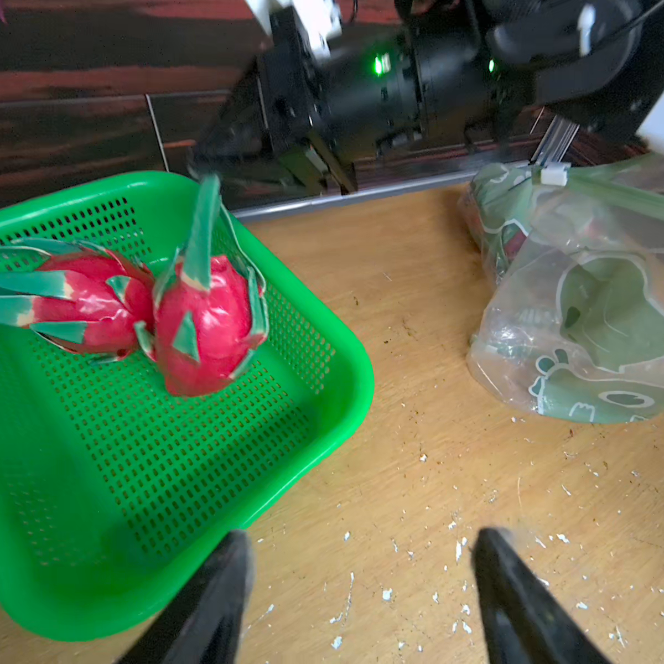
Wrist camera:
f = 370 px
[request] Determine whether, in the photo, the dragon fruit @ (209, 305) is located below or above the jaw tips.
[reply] Above
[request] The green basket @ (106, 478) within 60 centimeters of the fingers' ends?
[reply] Yes
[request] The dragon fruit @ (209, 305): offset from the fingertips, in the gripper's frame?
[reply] Left: 11.3 centimeters, then down: 2.4 centimeters, then forward: 20.9 centimeters
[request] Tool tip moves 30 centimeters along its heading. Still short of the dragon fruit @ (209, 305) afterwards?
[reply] No
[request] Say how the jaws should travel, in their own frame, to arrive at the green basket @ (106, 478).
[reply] Left: 21.4 centimeters, then down: 16.0 centimeters, then forward: 17.2 centimeters
